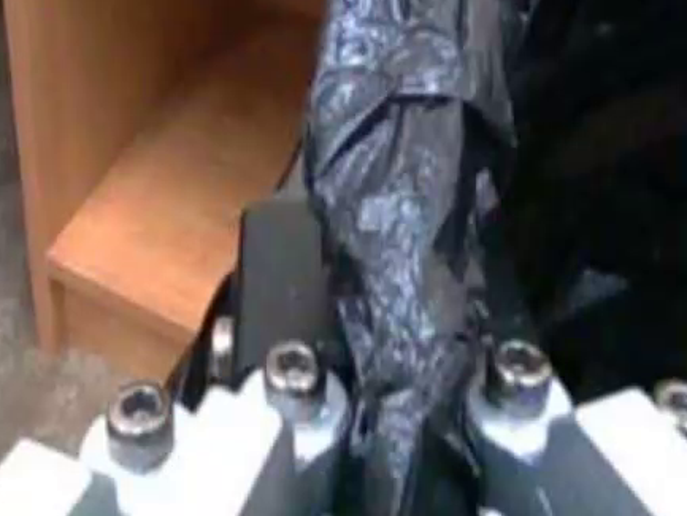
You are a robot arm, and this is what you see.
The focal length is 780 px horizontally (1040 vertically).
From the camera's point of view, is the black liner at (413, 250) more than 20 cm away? no
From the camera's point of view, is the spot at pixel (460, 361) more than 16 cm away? no
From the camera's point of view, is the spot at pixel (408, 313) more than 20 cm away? no
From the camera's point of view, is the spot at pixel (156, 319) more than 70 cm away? no
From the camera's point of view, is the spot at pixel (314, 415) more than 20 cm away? no
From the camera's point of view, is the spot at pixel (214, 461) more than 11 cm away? no
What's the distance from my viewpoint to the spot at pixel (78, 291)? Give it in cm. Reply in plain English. Roughly 49.9 cm.
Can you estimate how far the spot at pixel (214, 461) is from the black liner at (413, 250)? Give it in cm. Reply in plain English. Around 3.0 cm, point to point.
